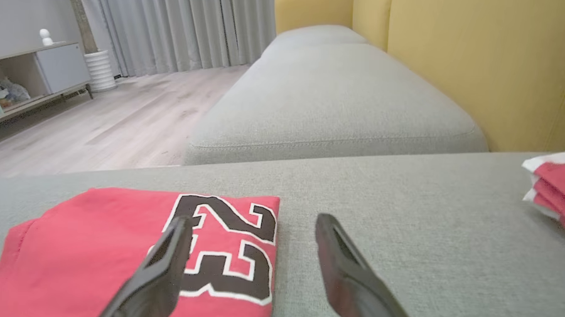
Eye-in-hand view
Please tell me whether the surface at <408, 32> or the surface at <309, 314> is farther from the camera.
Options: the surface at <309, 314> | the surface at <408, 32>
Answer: the surface at <408, 32>
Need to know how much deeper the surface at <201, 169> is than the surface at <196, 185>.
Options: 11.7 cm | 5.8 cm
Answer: 5.8 cm
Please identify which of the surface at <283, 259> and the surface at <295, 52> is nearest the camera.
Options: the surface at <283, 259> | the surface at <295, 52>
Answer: the surface at <283, 259>
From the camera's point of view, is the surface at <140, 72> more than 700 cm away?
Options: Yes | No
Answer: No
